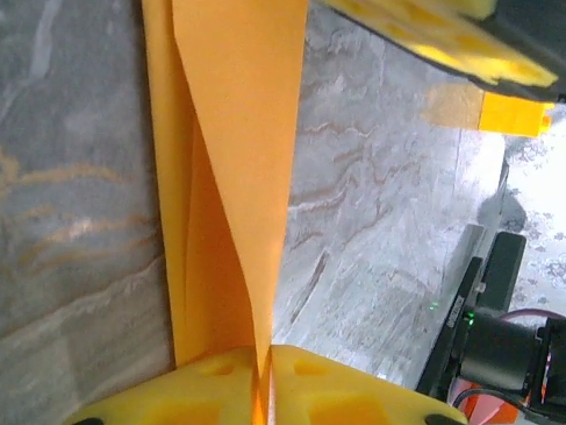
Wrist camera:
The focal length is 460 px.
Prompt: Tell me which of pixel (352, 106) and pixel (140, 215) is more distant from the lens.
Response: Pixel (352, 106)

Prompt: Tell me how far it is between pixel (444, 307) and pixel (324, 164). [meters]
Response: 0.31m

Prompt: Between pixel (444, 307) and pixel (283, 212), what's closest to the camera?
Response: Pixel (283, 212)

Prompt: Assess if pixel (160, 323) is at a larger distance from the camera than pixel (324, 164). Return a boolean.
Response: False

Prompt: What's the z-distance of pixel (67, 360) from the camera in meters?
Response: 0.06m

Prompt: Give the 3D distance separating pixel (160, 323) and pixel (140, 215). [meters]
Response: 0.02m

